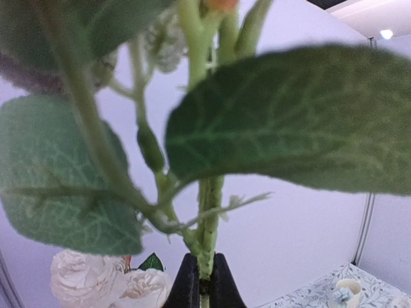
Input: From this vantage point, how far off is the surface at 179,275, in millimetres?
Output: 72 mm.
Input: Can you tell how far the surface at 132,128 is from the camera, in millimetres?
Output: 389 mm.
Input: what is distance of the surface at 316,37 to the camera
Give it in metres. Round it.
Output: 0.52 m.
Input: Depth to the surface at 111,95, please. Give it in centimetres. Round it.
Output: 37 cm.
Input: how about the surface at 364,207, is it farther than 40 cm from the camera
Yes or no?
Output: Yes.
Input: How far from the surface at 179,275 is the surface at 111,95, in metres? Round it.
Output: 0.37 m.
